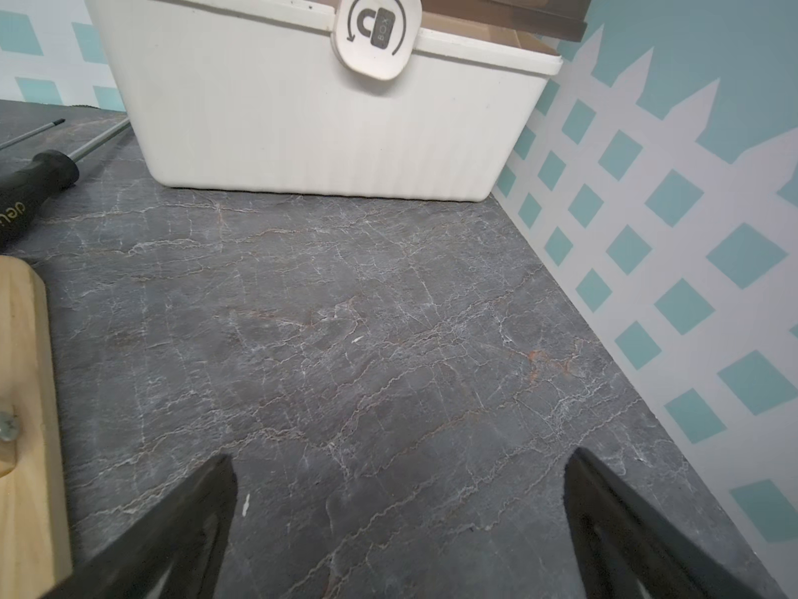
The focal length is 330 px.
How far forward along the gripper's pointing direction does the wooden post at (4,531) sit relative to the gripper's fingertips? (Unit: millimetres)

7

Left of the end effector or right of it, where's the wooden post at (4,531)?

left

